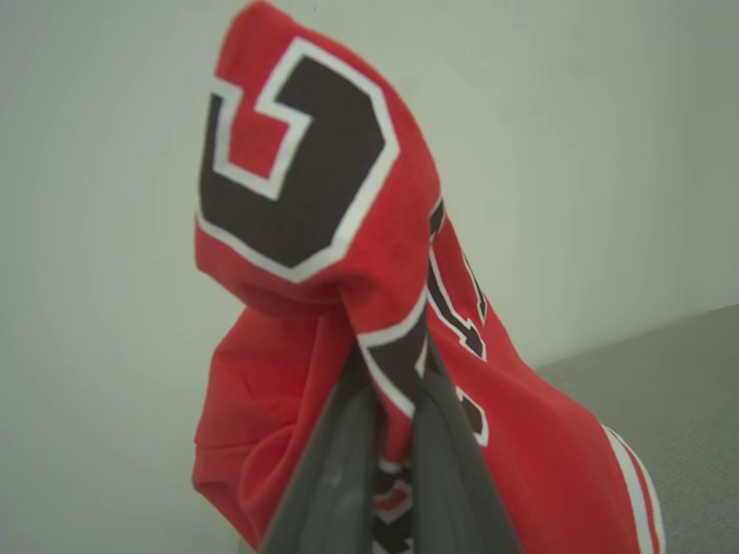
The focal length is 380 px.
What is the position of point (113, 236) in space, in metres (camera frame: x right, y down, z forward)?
(-0.273, -0.043, 0.429)

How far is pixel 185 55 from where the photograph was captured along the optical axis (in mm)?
411

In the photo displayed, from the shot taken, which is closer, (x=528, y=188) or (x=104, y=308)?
(x=104, y=308)

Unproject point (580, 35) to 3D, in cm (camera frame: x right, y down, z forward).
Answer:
(28.8, -33.3, 50.0)

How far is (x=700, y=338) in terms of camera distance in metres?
0.51

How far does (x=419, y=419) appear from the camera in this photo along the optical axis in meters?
0.07

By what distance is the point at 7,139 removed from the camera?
389mm

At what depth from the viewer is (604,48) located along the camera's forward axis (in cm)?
51.1

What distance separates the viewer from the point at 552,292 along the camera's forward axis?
0.57 metres

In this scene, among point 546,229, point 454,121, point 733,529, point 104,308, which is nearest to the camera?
point 733,529

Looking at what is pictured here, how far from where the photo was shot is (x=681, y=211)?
58.8cm

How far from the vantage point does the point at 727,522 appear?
0.24 metres

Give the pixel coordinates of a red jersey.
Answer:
(318, 191)

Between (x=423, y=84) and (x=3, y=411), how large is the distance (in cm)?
61.9

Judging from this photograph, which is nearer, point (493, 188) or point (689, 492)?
point (689, 492)

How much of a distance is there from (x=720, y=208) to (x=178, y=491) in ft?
3.25

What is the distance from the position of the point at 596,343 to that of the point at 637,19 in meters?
0.50

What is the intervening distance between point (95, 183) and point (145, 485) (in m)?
0.38
